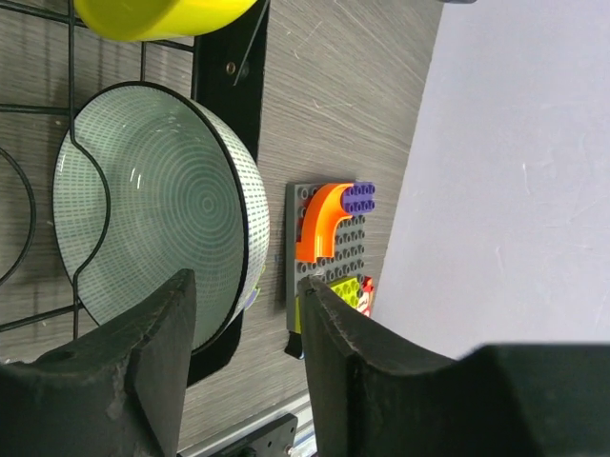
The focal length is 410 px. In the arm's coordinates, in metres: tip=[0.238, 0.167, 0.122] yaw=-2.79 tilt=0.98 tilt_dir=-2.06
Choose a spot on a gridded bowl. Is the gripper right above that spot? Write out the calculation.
Gridded bowl: pixel (188, 223)
Where the gripper would land: (131, 241)
Offset right in the picture ≈ 0.018 m
Offset up in the picture ≈ 0.009 m
Picture right, in the arm's axes = (cos(yaw), sin(yaw)) = (cos(-2.79), sin(-2.79)) = (-0.939, -0.344)
Picture up, in the arm's axes = (-sin(yaw), cos(yaw)) = (0.344, -0.939)
Move = offset right × picture right + offset up × picture up = 0.018 × (-0.939, -0.344) + 0.009 × (0.344, -0.939) = (-0.014, -0.015) m
Target = tip + move = (0.238, 0.167) + (-0.014, -0.015) = (0.224, 0.152) m
Distance to move = √((-0.014)² + (-0.015)²) = 0.021 m
Lined up (within 0.02 m)? 0.021 ≥ 0.02, so no
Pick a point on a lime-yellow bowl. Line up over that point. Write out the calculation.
Lime-yellow bowl: pixel (124, 19)
Where the gripper would land: (131, 241)
Offset right in the picture ≈ -0.010 m
Offset up in the picture ≈ 0.093 m
Picture right, in the arm's axes = (cos(yaw), sin(yaw)) = (cos(-2.79), sin(-2.79)) = (-0.939, -0.344)
Picture up, in the arm's axes = (-sin(yaw), cos(yaw)) = (0.344, -0.939)
Move = offset right × picture right + offset up × picture up = -0.010 × (-0.939, -0.344) + 0.093 × (0.344, -0.939) = (0.041, -0.084) m
Target = tip + move = (0.238, 0.167) + (0.041, -0.084) = (0.279, 0.083) m
Distance to move = √(0.041² + (-0.084)²) = 0.093 m
Lined up before moving (within 0.02 m)? 0.093 ≥ 0.02, so no
